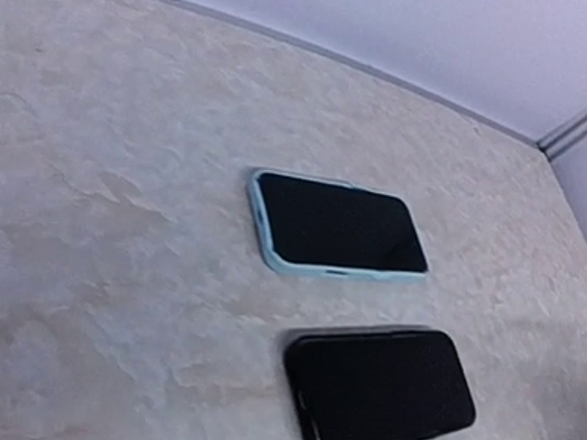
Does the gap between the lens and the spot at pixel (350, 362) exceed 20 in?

no

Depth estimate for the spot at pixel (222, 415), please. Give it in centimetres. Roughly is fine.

27 cm from the camera.

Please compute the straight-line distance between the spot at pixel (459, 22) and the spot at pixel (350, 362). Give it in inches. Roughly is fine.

Roughly 17 in in a straight line.

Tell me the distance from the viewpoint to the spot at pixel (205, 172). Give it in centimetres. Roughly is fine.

That's 36 cm.

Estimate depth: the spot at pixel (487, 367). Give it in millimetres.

The camera is 426 mm from the spot at pixel (487, 367).

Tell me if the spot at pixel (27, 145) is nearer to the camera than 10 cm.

no

